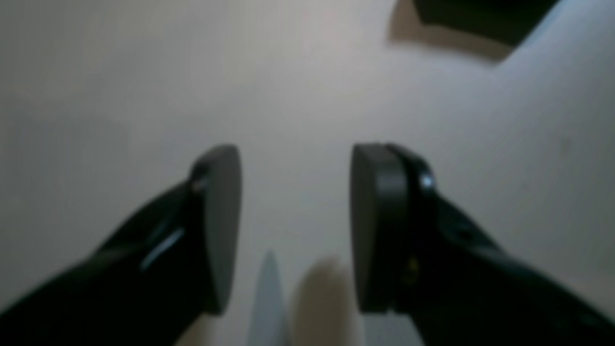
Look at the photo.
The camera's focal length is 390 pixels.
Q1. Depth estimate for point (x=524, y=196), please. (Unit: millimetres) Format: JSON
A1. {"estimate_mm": 125}

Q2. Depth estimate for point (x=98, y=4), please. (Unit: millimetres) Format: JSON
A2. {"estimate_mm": 187}

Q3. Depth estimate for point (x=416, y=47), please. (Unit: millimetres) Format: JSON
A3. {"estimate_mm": 147}

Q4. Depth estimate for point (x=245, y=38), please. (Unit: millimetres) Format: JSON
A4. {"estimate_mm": 165}

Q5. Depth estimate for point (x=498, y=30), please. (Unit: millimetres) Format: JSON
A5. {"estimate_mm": 143}

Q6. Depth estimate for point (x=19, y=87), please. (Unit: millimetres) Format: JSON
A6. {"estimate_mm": 184}

